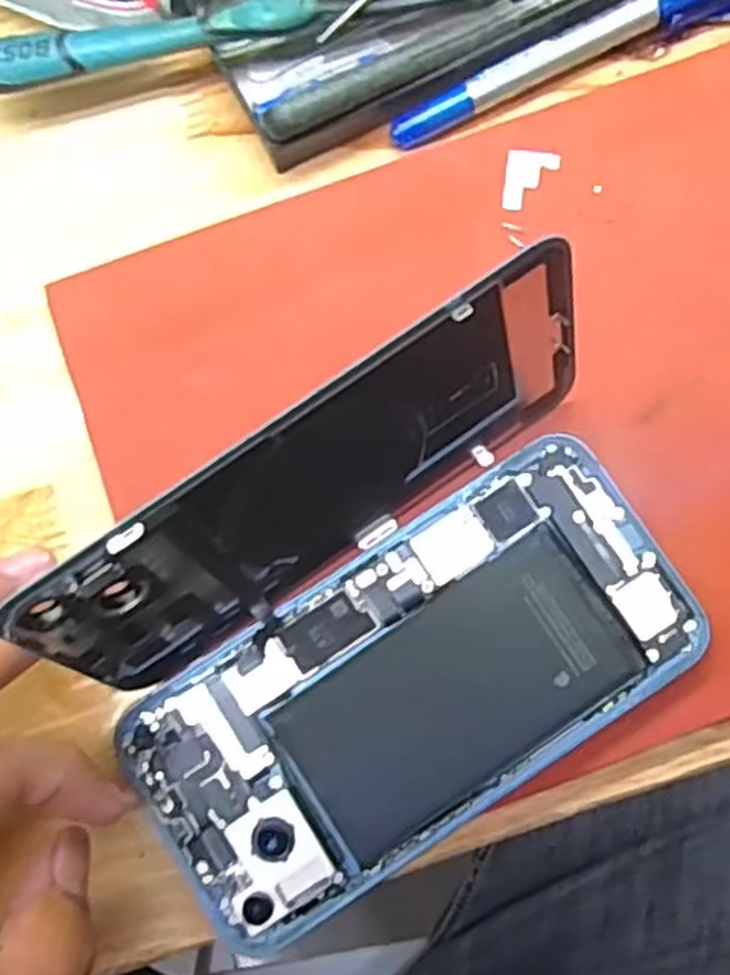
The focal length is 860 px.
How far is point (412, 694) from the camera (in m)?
0.239
